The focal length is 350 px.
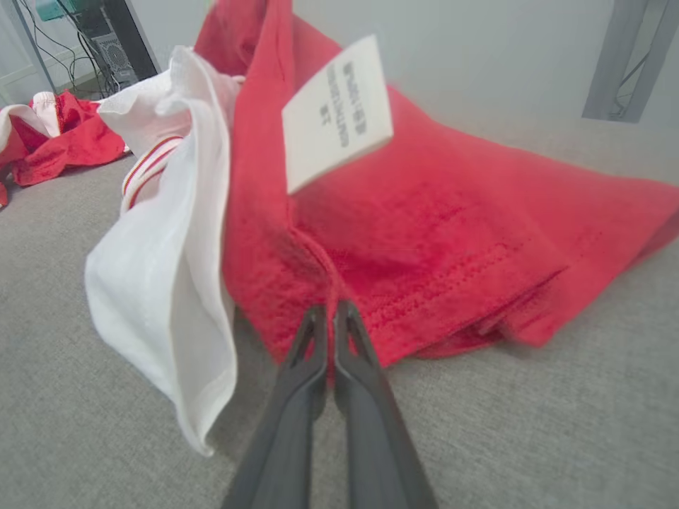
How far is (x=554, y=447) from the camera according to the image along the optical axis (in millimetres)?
106

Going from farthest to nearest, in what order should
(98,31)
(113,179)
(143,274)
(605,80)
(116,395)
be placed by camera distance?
(98,31) → (605,80) → (113,179) → (116,395) → (143,274)

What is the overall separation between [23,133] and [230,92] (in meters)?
0.336

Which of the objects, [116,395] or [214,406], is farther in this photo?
[116,395]

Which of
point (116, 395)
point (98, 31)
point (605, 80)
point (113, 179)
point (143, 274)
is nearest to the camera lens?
point (143, 274)

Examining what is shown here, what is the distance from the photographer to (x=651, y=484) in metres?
0.096

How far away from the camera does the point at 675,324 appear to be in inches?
5.13

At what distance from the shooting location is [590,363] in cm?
12.3

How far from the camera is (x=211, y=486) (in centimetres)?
11.1

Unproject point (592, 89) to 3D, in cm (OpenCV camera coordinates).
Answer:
(32.5, -21.3, 44.9)

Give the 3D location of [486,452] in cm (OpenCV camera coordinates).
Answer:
(4.5, 6.1, 10.8)

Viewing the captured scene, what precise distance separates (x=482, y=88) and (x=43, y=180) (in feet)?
1.833

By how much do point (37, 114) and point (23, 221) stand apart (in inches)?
5.49

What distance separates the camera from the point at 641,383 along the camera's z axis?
0.116m

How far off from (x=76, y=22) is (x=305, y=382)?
1.456 meters

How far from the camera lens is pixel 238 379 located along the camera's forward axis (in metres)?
0.135

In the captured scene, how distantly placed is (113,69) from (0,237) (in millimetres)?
1179

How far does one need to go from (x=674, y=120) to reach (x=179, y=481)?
0.608 m

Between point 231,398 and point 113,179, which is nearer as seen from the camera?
point 231,398

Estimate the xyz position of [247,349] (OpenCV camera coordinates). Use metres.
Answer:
(-0.038, 0.039, 0.142)

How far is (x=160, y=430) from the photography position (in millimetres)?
126

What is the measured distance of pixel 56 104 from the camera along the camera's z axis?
13.52 inches

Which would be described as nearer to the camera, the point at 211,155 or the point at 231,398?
the point at 211,155
